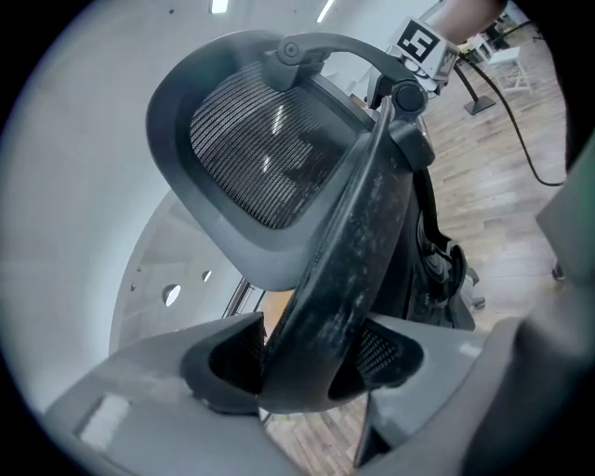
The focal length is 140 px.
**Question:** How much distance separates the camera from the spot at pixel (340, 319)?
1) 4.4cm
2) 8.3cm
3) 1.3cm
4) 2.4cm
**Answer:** 2) 8.3cm

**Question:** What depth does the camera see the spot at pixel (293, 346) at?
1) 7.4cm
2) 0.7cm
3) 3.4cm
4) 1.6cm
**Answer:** 1) 7.4cm

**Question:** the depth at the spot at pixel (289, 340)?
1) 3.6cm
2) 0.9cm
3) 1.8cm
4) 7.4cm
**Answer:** 4) 7.4cm

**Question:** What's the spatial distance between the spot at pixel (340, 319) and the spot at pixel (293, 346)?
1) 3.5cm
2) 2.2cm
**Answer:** 1) 3.5cm

